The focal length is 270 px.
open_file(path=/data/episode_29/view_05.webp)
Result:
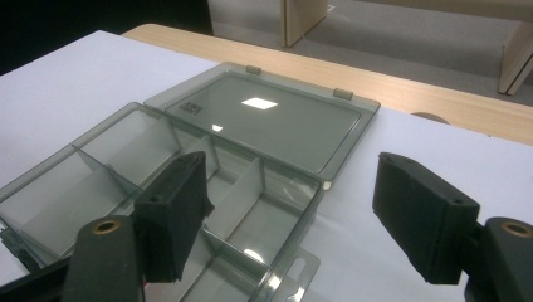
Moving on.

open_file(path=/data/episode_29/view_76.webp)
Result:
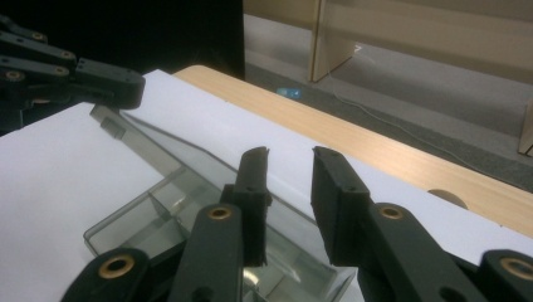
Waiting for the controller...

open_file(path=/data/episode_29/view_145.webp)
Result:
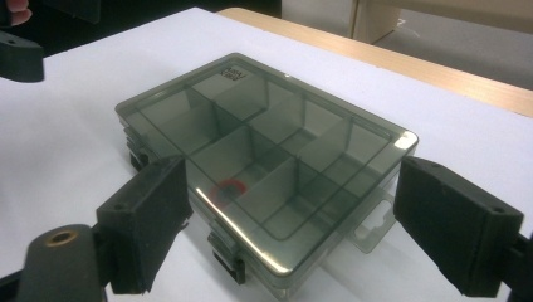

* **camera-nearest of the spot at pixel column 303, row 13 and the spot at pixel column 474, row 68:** the spot at pixel column 474, row 68
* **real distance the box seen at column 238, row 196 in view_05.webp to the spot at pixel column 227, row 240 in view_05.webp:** 4 cm
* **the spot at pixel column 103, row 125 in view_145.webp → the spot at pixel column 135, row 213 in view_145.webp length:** 27 cm
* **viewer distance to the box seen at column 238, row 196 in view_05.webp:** 19 cm
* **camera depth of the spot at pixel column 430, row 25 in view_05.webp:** 189 cm
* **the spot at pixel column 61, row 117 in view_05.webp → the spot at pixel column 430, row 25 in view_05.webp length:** 226 cm
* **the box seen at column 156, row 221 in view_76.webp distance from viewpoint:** 28 cm
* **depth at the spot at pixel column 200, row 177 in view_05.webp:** 9 cm
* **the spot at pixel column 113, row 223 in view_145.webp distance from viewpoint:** 6 cm
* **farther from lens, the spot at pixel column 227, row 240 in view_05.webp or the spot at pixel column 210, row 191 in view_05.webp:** the spot at pixel column 210, row 191 in view_05.webp
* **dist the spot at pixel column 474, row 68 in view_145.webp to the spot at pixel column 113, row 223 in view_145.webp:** 207 cm
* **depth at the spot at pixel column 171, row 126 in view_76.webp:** 42 cm
